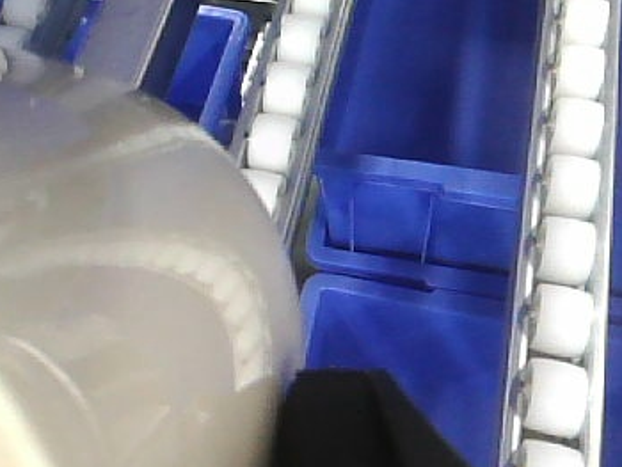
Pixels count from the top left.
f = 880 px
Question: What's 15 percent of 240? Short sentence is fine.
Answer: 15 percent of 240 is 36.

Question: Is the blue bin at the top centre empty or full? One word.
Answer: Empty

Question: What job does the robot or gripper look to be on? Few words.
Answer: Possibly picking or placing items at bins

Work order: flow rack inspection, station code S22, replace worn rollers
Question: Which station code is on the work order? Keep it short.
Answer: Station code S22

Question: Which is farther away in this picture, point (418, 4) or point (75, 277)? Answer in a sentence.
Answer: I'd go with point (418, 4).

Question: Depth estimate for point (105, 93), please. Use meters. Tell me briefly.
Answer: Roughly 0.118 m from the viewpoint.

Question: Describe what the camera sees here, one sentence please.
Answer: A large, blurry, pale rounded object fills the left side close to the camera, with blue plastic bins and metal tracks of white rollers behind it.

Question: I need to know: is the roller tracks @ (573, 139) over 0.56 m from the camera? Write 1 for yes and 0 for no.
Answer: 0

